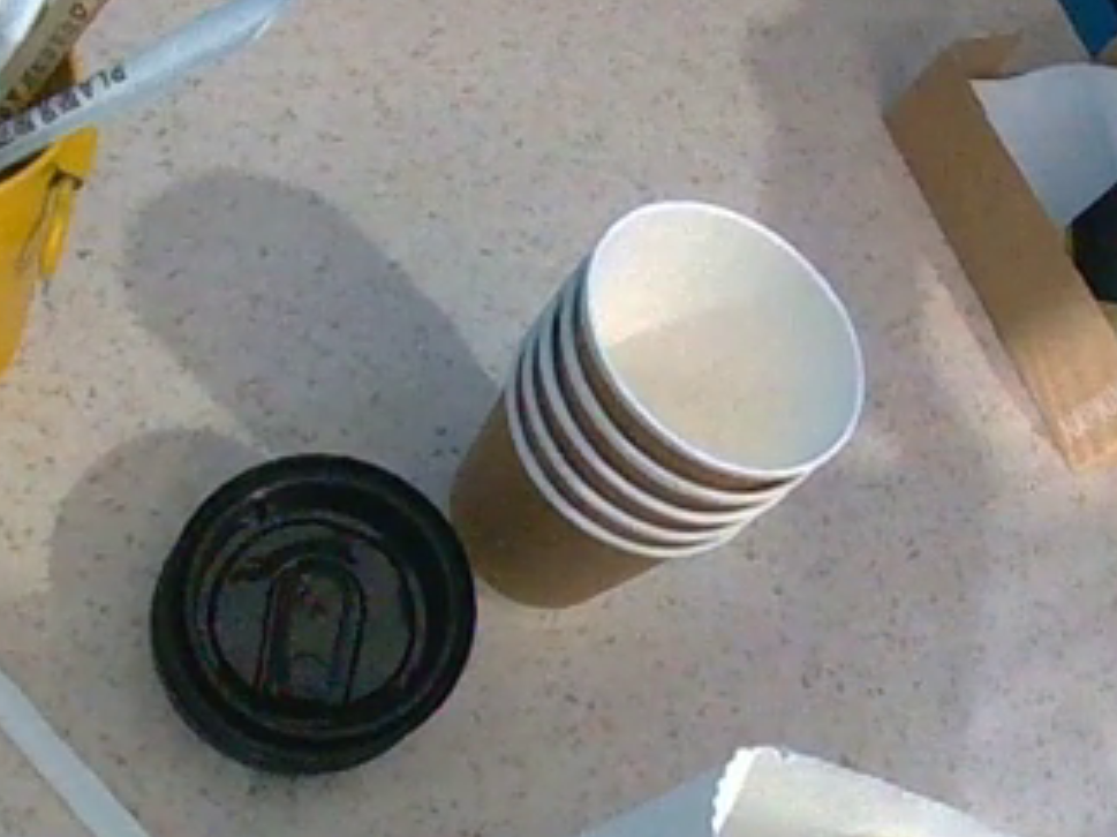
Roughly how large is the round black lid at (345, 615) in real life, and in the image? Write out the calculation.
True size ≈ 9.1 cm
Opposite edges: (153, 615), (472, 615)
Size in pixels = 472 - 153 = 319 px
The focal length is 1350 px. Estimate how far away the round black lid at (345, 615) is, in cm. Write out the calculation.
Depth = focal length * true size / size in pixels = 1350 * 9.1 / 319 = 38.5 cm
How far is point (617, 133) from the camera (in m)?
0.594
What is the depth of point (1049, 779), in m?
0.539
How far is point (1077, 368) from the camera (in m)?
0.618
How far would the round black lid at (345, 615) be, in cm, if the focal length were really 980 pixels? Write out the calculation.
Depth = focal length * true size / size in pixels = 980 * 9.1 / 319 = 28.0 cm
